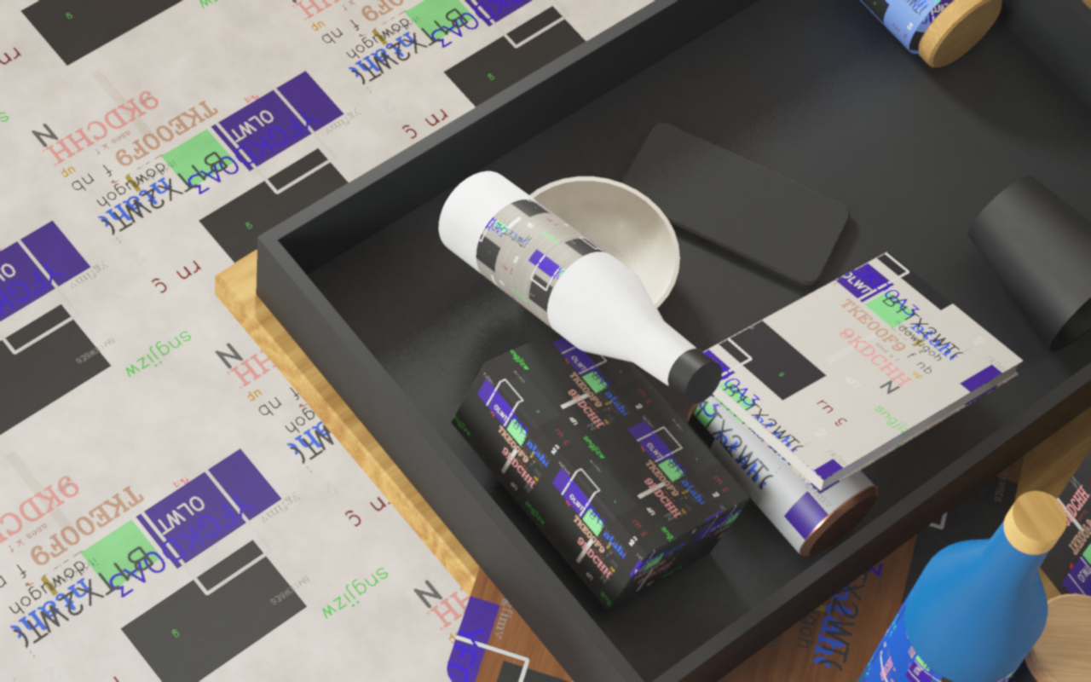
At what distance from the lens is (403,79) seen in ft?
9.75

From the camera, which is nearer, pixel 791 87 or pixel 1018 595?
pixel 1018 595

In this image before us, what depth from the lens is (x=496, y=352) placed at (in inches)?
68.14

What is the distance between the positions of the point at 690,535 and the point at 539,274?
0.627 ft

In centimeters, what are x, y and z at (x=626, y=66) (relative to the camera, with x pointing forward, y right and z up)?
(183.2, 5.8, 19.6)

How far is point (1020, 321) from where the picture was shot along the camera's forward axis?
1790 mm

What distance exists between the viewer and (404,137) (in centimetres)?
293.4

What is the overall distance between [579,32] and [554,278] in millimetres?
1450

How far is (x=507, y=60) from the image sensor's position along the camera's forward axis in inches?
118.20

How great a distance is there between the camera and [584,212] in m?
1.78

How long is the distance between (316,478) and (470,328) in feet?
3.30

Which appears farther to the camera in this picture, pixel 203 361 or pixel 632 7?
pixel 632 7

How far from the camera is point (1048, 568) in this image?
5.550 ft

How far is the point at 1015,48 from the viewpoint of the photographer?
1.91 metres

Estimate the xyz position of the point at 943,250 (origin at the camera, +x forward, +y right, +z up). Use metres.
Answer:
(1.812, 0.281, 0.064)

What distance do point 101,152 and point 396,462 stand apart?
1.30m

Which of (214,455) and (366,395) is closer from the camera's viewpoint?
(366,395)

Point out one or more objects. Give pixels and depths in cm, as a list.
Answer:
- bottle (975, 604): 143.9 cm
